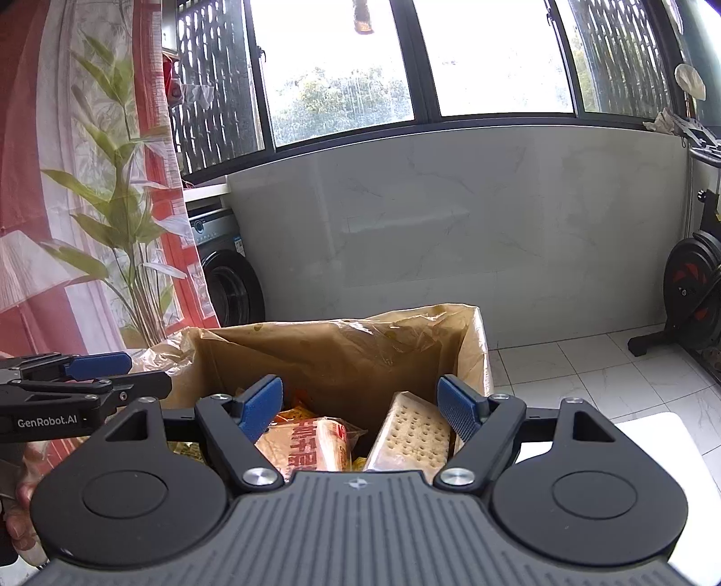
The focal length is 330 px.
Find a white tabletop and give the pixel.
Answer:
(653, 442)

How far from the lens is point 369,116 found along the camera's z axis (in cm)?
133.3

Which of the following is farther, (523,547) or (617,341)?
(617,341)

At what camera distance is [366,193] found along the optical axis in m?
1.317

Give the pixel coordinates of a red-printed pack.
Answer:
(311, 444)

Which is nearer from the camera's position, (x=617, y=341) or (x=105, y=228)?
(x=105, y=228)

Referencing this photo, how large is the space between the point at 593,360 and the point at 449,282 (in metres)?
0.748

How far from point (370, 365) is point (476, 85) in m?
1.439

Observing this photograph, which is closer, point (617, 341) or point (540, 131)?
point (540, 131)

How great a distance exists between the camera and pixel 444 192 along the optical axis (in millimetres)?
1264

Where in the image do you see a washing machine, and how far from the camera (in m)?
(225, 280), 1.277 m

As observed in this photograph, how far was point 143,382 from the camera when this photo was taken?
17.0cm

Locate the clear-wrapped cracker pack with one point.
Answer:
[412, 433]

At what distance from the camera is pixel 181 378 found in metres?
0.304

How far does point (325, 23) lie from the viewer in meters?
1.166

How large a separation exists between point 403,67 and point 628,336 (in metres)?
1.649

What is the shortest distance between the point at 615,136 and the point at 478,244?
0.844m

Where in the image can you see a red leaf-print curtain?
(67, 203)

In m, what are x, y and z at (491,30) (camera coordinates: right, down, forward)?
(0.602, -1.204, 1.067)

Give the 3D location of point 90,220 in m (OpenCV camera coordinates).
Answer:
(-0.521, -0.151, 0.491)

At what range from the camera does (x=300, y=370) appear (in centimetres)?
30.5

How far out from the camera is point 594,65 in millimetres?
1014

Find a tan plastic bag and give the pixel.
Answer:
(333, 356)
